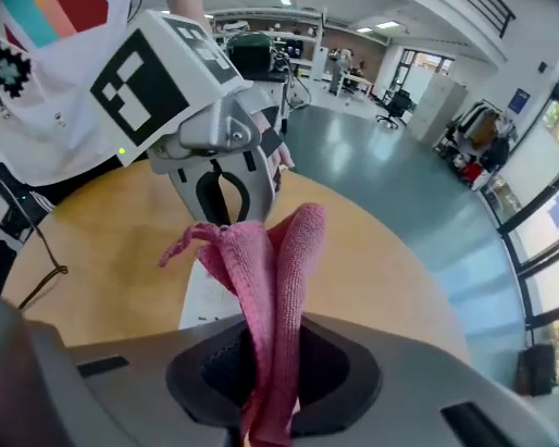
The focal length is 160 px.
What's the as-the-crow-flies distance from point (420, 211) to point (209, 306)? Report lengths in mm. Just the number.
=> 2086
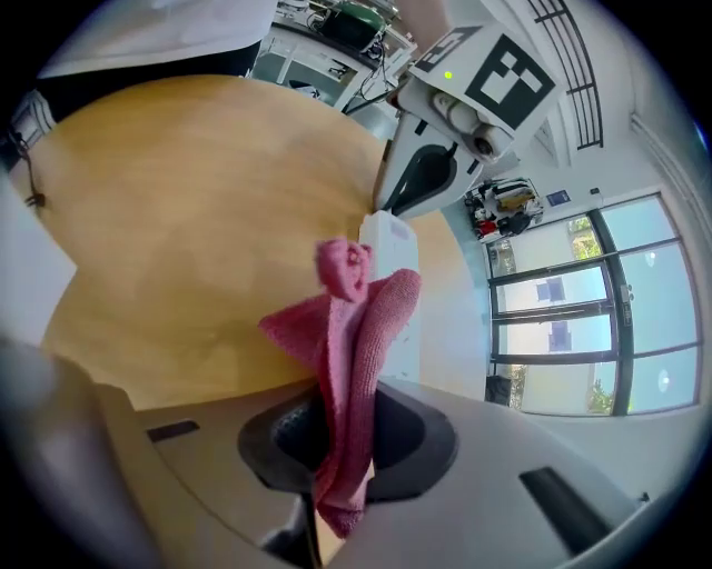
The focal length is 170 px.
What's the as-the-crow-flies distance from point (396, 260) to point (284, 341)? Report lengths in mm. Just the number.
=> 107
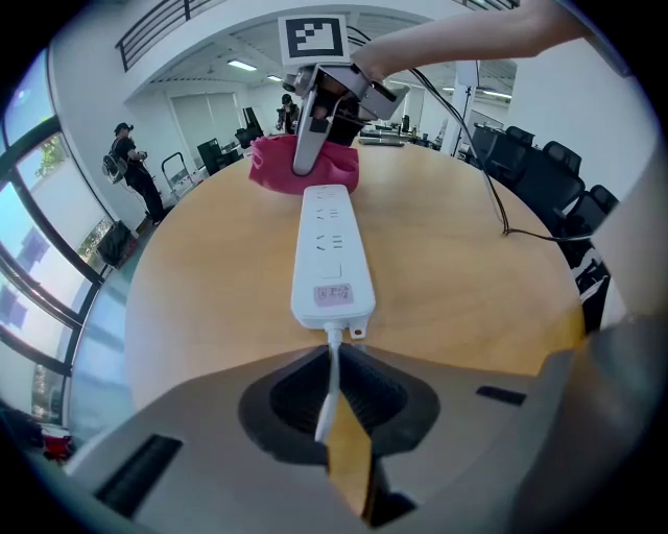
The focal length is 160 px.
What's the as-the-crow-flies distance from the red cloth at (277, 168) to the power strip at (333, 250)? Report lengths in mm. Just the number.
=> 136
